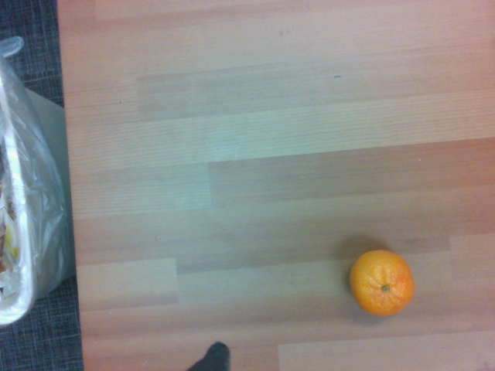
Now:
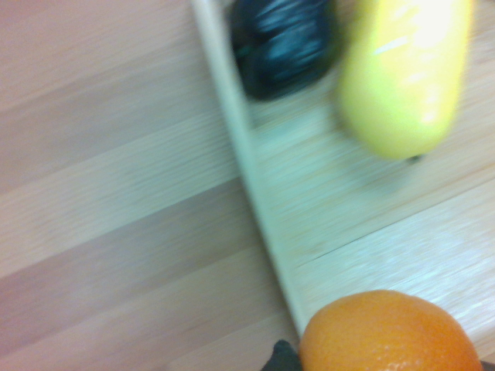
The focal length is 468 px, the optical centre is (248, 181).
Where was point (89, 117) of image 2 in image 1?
[466, 62]
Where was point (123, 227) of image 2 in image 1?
[463, 137]
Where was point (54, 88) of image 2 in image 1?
[450, 38]
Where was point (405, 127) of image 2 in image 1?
out of view
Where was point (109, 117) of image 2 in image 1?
[478, 66]
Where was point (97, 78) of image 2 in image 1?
[478, 40]
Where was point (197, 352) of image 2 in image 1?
[484, 233]
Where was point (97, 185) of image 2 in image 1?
[457, 106]
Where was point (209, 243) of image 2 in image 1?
out of view
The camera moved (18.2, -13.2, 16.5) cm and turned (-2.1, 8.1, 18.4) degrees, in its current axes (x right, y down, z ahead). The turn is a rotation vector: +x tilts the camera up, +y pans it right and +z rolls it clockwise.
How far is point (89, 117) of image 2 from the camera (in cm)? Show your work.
Same point in image 1: (466, 62)
Lens distortion: small
Corrected for the turn = (466, 62) rotated by (2.1, -8.1, -18.4) degrees = (345, -1)
Shift in x = 345 - 89 = 256 px
Pixels from centre = 345 - 248 = 97 px
Depth = (focal length * move right - pixels from centre * move ahead) / shift = (468 * 18.2 - 97 * 16.5) / 256 = (8517.6 - 1600.5) / 256 = 6917.1 / 256 = 27.0 cm
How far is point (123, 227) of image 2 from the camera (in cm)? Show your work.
Same point in image 1: (463, 137)
Lens distortion: small
Corrected for the turn = (463, 137) rotated by (2.1, -8.1, -18.4) degrees = (363, 70)
Shift in x = 363 - 123 = 240 px
Pixels from centre = 363 - 248 = 115 px
Depth = (focal length * move right - pixels from centre * move ahead) / shift = (468 * 18.2 - 115 * 16.5) / 240 = (8517.6 - 1897.5) / 240 = 6620.1 / 240 = 27.6 cm
